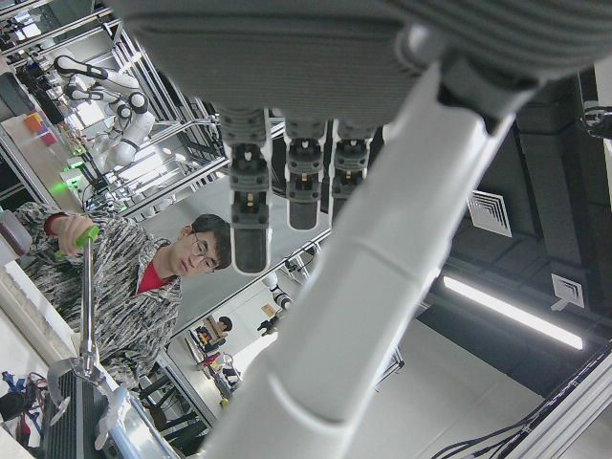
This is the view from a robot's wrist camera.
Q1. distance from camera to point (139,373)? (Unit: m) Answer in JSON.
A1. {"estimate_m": 1.540}

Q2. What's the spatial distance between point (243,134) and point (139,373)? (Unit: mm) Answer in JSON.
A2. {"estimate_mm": 1608}

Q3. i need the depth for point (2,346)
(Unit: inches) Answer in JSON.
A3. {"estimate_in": 27.1}

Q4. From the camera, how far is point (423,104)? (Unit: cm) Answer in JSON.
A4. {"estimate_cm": 7.5}

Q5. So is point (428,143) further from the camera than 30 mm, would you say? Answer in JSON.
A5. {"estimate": true}

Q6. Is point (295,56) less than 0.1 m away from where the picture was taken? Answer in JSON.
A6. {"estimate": true}

